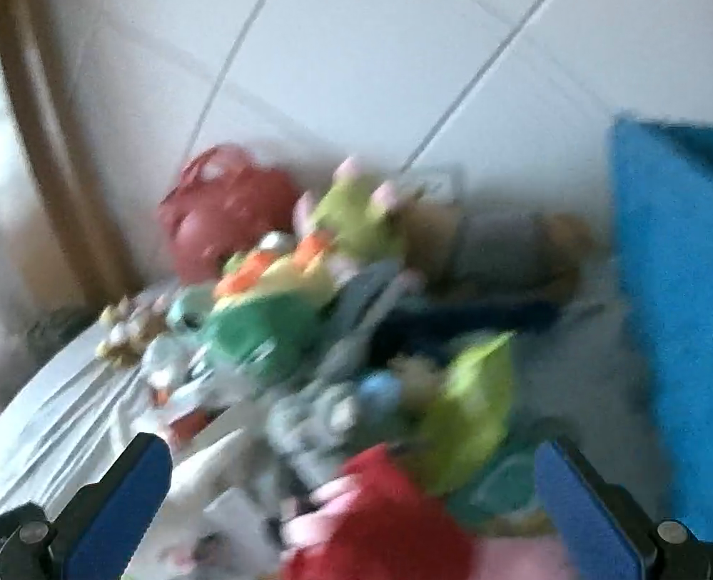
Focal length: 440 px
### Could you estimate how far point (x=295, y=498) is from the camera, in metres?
0.325 m

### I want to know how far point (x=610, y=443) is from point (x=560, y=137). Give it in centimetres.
54.9 cm

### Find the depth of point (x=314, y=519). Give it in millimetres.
258 mm

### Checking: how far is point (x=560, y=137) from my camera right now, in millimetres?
713 mm

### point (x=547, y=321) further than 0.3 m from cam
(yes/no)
yes

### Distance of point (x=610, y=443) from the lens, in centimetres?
41.2 cm

